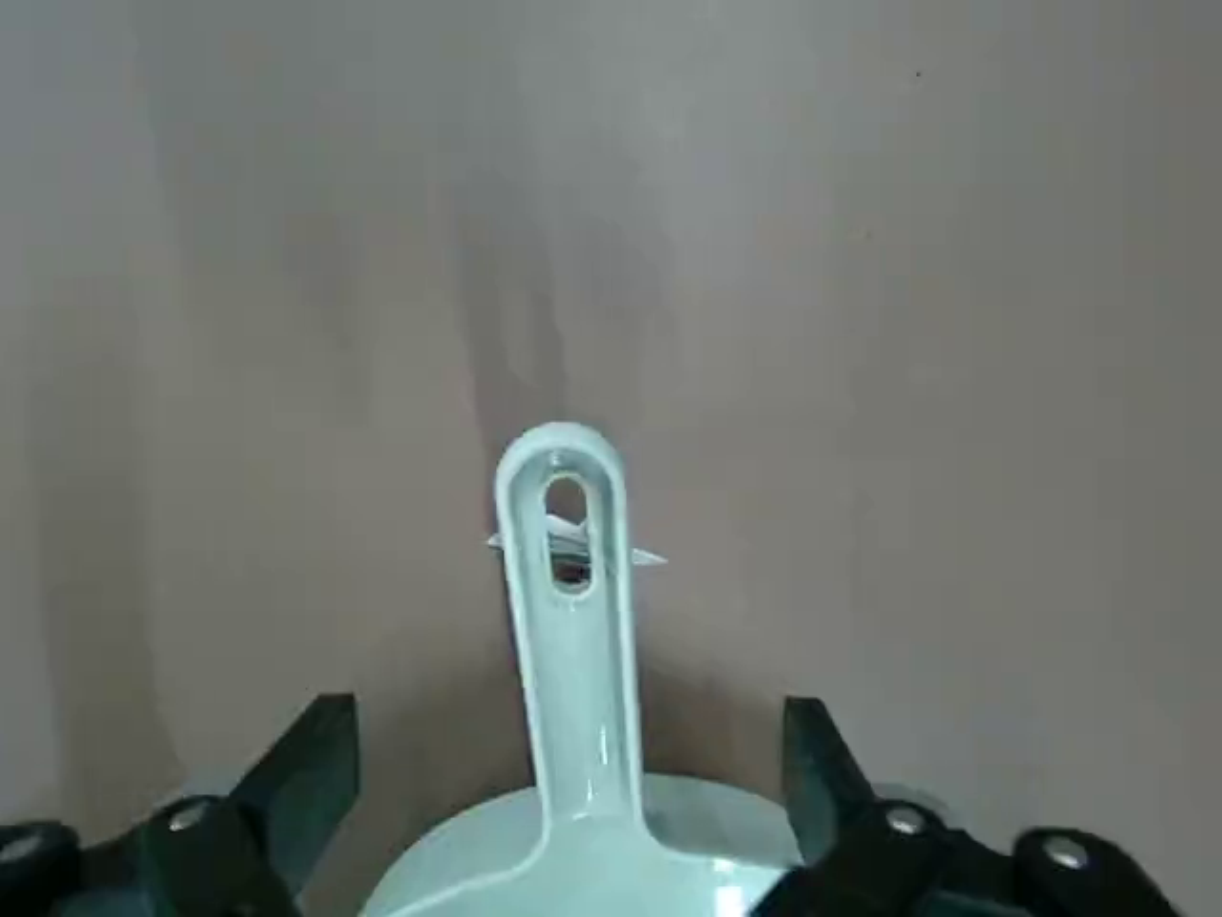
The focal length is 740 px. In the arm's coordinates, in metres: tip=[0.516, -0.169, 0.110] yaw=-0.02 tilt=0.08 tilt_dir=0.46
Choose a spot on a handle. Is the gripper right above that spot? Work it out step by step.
Handle: at (569, 629)
Going straight down, the gripper lands at: (575, 634)
Offset right in the picture ≈ -0.002 m
Offset up in the picture ≈ 0.001 m
Picture right, in the arm's axes = (cos(yaw), sin(yaw)) = (cos(-0.02), sin(-0.02)) = (1.000, -0.020)
Picture up, in the arm's axes = (-sin(yaw), cos(yaw)) = (0.020, 1.000)
Move = offset right * picture right + offset up * picture up = -0.002 * (1.000, -0.020) + 0.001 * (0.020, 1.000) = (-0.002, 0.001) m
New position = tip + move = (0.516, -0.169) + (-0.002, 0.001) = (0.514, -0.168) m
Distance to move = sqrt((-0.002)^2 + 0.001^2) = 0.002 m
Lined up (within 0.02 m)? 0.002 < 0.02, so yes
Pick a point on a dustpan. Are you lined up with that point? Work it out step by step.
Dustpan: at (608, 839)
Going straight down, the gripper lands at: (575, 634)
Offset right in the picture ≈ 0.008 m
Offset up in the picture ≈ -0.068 m
Picture right, in the arm's axes = (cos(yaw), sin(yaw)) = (cos(-0.02), sin(-0.02)) = (1.000, -0.020)
Picture up, in the arm's axes = (-sin(yaw), cos(yaw)) = (0.020, 1.000)
Move = offset right * picture right + offset up * picture up = 0.008 * (1.000, -0.020) + (-0.068) * (0.020, 1.000) = (0.007, -0.068) m
New position = tip + move = (0.516, -0.169) + (0.007, -0.068) = (0.523, -0.237) m
Distance to move = sqrt(0.007^2 + (-0.068)^2) = 0.068 m
Lined up (within 0.02 m)? 0.068 >= 0.02, so no
